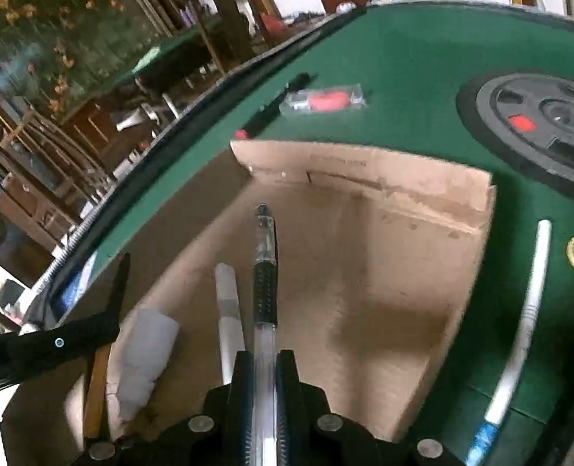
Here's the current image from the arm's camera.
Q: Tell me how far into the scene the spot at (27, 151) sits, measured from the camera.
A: 1.469 metres
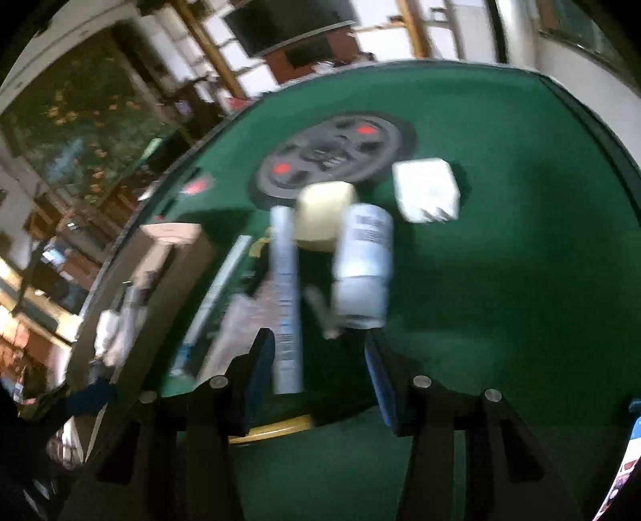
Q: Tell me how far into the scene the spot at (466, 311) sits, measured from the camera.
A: 0.127 metres
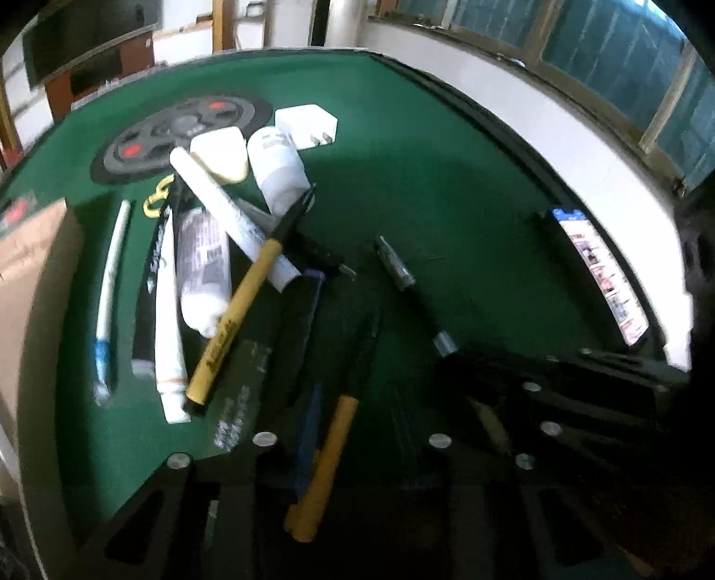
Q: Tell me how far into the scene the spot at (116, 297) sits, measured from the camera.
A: 0.129 metres
